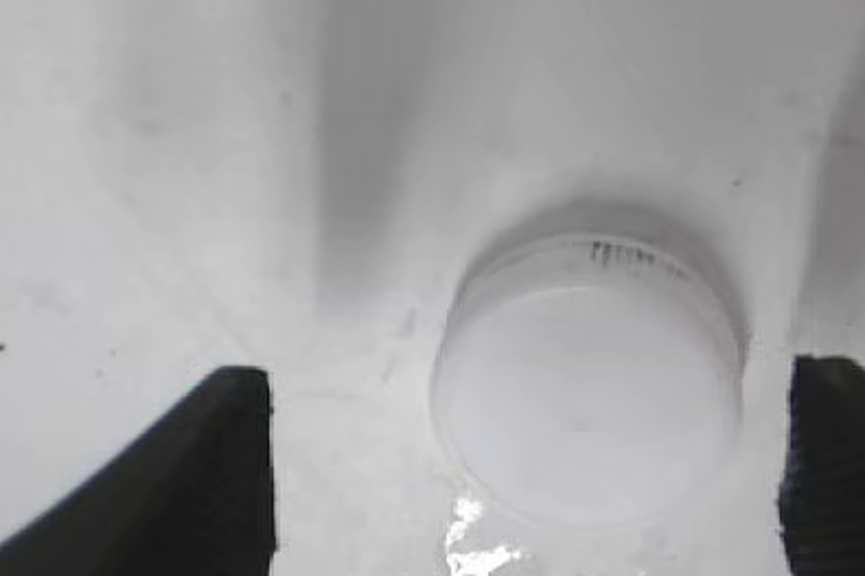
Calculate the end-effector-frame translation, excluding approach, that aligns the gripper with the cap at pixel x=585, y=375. 0.7 cm to the right and 0.2 cm up
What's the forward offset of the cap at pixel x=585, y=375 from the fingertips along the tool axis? About 1.0 cm
